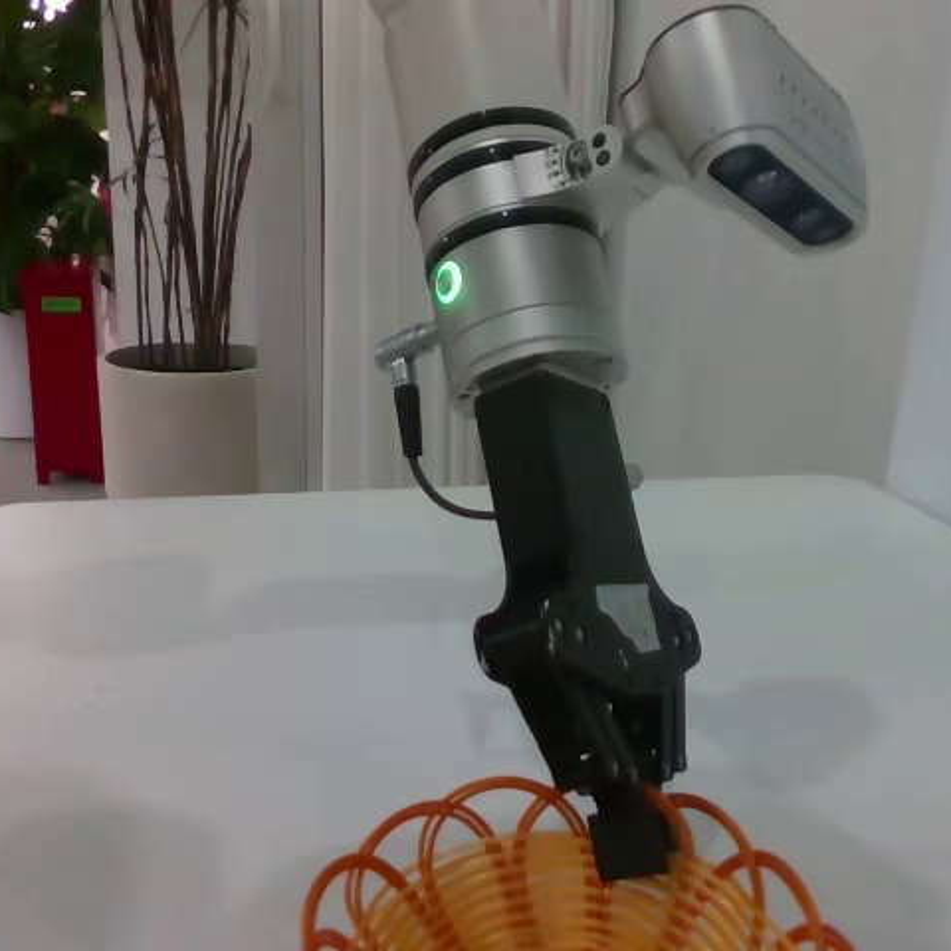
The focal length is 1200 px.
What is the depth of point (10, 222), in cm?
275.6
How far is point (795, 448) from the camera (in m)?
1.073
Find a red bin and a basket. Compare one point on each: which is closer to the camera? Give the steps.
Red bin: at (66, 367), depth ≈ 290.6 cm
Basket: at (506, 892), depth ≈ 34.8 cm
Depths: 34.8 < 290.6
Answer: basket
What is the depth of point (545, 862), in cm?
35.2
